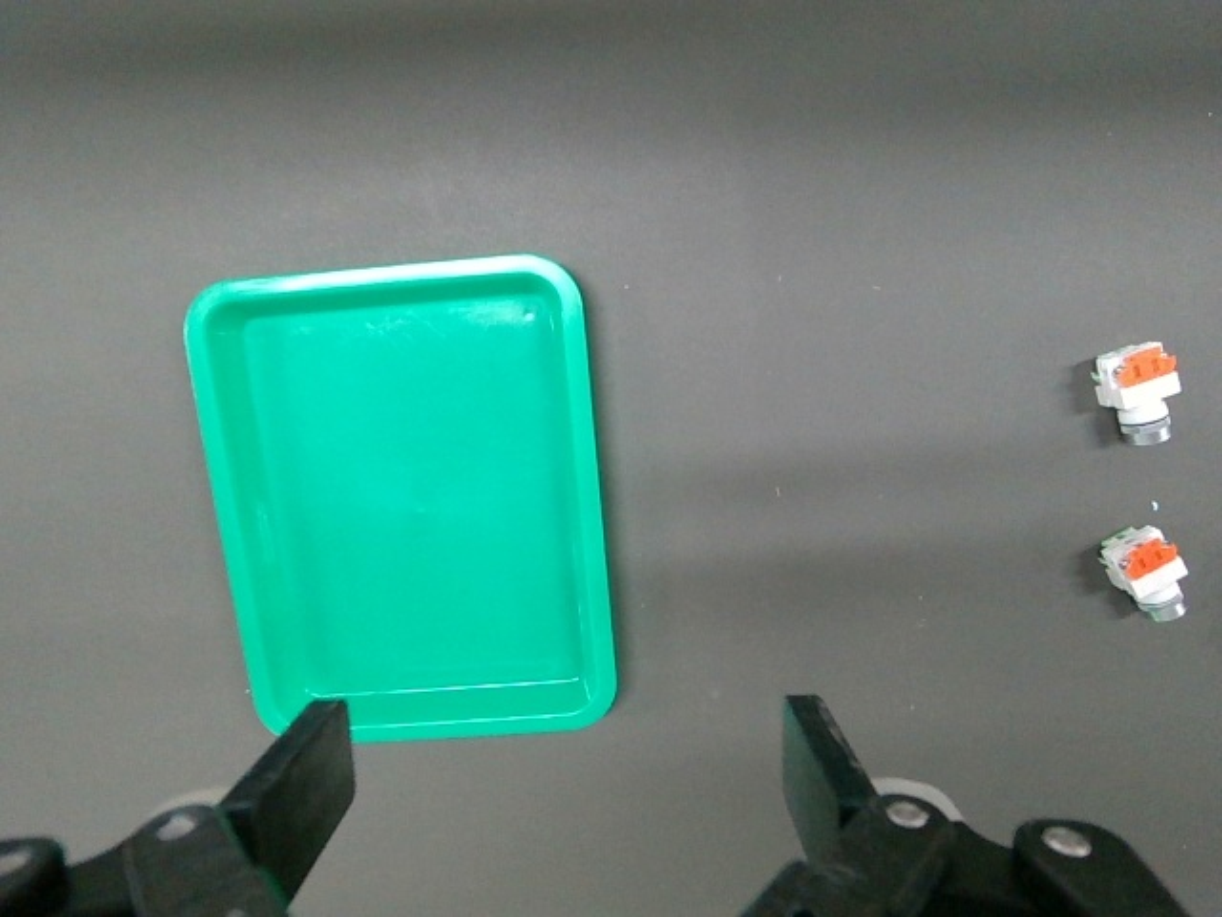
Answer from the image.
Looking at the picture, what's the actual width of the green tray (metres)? 0.265 metres.
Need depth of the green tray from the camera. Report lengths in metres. 0.518 metres.
